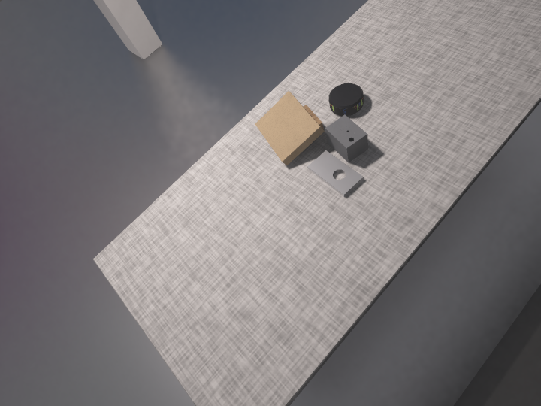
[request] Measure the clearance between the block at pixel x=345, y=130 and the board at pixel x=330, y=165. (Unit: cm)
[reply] 1.1
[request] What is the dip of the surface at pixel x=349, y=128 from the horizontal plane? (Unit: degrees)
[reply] 1
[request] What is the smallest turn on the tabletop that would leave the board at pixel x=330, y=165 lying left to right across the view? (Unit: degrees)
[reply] 50
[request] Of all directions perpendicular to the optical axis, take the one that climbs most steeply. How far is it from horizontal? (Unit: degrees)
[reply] 33
